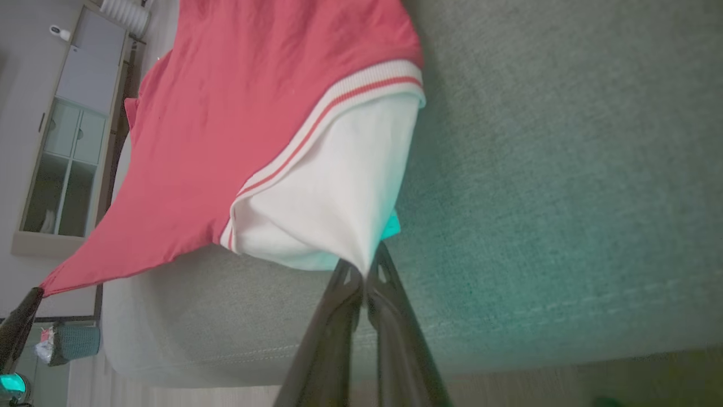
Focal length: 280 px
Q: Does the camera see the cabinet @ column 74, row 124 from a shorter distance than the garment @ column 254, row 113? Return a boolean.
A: False
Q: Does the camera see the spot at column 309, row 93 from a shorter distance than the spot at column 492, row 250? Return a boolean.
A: False
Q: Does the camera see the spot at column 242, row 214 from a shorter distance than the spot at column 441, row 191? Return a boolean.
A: False
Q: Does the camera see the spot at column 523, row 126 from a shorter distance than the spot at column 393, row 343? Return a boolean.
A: False
